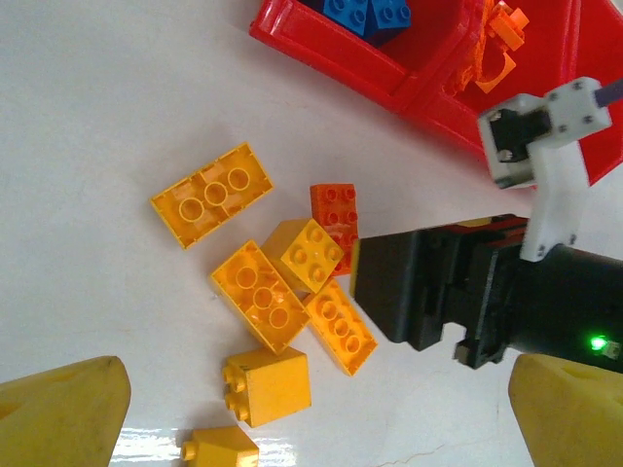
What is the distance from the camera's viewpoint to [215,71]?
232 mm

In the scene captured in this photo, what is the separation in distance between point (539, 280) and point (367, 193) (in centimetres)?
14.6

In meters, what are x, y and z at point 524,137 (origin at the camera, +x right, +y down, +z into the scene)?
(0.093, -0.042, 0.167)

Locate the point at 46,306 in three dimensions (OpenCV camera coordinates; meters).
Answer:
(-0.129, 0.036, 0.183)

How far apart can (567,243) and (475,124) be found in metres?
0.145

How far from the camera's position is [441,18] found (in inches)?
9.74

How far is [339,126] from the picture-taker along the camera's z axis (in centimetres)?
28.0

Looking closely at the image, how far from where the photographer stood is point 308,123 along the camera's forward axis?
0.266 meters

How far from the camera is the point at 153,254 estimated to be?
8.26 inches

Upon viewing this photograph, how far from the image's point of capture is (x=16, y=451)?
0.062 m

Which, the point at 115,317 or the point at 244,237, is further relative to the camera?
the point at 244,237

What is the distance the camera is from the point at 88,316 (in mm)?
193

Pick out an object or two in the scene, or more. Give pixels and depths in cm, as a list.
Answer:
- orange brick (334, 216): 26.0 cm

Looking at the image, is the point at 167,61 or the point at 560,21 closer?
the point at 167,61

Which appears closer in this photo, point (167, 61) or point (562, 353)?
point (562, 353)

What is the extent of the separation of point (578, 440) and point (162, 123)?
0.221 metres

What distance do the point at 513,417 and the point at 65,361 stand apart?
0.401 metres

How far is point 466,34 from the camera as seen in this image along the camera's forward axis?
0.239 metres
